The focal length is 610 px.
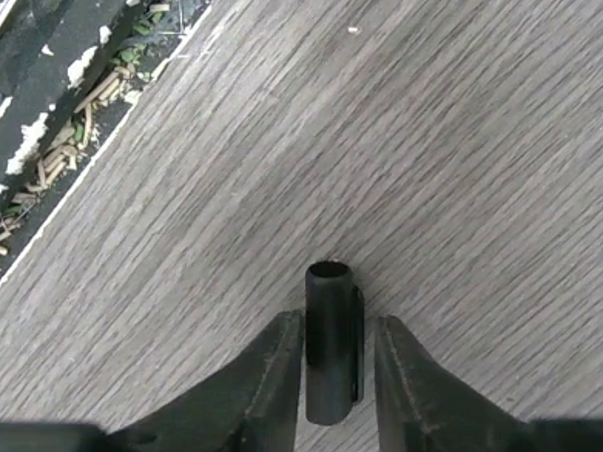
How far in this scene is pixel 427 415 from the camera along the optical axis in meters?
0.080

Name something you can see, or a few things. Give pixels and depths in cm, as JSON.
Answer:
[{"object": "short black pen cap", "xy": [333, 361], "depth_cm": 14.4}]

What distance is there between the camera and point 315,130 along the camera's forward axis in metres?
0.135

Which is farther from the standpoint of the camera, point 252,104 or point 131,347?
point 131,347

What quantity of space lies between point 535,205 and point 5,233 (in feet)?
0.420

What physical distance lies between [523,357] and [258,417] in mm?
96

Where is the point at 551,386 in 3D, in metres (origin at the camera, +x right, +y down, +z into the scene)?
(0.067, 0.043, 0.156)

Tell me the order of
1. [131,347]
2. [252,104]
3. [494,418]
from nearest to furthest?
[494,418]
[252,104]
[131,347]

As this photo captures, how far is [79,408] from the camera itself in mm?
168

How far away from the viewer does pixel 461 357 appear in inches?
6.07

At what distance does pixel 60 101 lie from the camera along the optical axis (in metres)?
0.136

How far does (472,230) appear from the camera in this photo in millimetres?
141

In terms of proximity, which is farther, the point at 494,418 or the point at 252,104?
the point at 252,104

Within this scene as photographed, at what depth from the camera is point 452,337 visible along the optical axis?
0.499 ft

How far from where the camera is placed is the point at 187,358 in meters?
0.160

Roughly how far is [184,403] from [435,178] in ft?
0.254

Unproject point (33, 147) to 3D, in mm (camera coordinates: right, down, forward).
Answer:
(-60, -18, 141)
